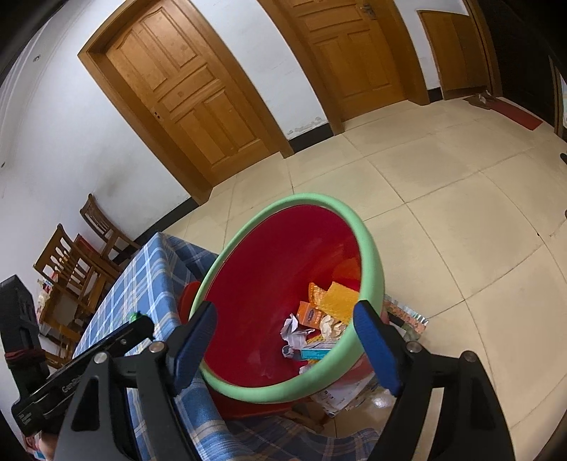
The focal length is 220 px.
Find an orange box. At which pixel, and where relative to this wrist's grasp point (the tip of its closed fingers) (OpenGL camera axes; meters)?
(308, 313), offset (0.044, -0.089, -0.261)

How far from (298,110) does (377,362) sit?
1.669 m

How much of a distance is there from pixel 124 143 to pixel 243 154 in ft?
3.629

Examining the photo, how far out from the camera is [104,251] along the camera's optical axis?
1.575m

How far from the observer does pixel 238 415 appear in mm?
205

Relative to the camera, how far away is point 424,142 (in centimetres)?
101.4

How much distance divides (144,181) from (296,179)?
1.399m

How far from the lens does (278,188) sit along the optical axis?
1.408m

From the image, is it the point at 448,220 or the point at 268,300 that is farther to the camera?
the point at 448,220

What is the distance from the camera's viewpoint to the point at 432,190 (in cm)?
79.9

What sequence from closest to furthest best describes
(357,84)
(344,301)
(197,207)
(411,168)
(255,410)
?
1. (255,410)
2. (344,301)
3. (411,168)
4. (357,84)
5. (197,207)

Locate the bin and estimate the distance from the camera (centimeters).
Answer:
(372, 248), 17.5 centimeters

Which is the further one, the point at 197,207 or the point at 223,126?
the point at 197,207

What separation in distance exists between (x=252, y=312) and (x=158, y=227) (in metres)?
2.114

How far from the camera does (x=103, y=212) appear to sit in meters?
1.746

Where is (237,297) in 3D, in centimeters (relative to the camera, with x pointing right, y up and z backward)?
(-7.5, -8.2, -33.6)

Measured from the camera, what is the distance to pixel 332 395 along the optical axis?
31.7 cm

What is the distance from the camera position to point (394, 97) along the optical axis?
4.737 ft

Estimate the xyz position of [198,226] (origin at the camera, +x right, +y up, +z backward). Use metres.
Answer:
(-0.690, 0.164, -1.658)
